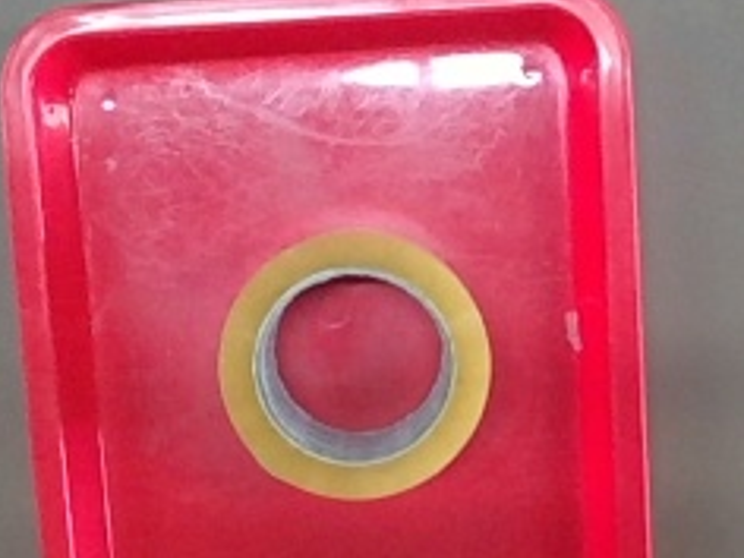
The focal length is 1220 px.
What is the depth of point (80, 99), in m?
0.54
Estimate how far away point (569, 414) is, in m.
0.55
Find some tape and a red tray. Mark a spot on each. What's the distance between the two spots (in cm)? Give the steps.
Tape: pixel (307, 452), depth ≈ 51.0 cm
Red tray: pixel (351, 515), depth ≈ 56.0 cm
Difference in the image plane ≈ 3.9 cm
Depth difference = 56.0 - 51.0 = 5.0 cm
Distance = √(difference in the image plane² + depth difference²) = √(3.9² + 5.0²) = 6.3 cm
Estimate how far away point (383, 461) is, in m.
0.51
